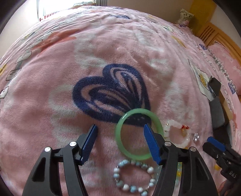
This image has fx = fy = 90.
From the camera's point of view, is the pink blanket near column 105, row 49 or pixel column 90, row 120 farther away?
The pink blanket near column 105, row 49
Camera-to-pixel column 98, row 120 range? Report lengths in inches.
4.6 inches
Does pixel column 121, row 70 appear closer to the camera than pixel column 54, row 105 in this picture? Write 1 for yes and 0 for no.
0
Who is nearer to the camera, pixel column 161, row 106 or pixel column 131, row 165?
Pixel column 131, row 165
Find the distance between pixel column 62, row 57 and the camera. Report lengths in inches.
5.6 inches
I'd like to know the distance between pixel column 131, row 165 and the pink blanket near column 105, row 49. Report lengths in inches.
8.2 inches
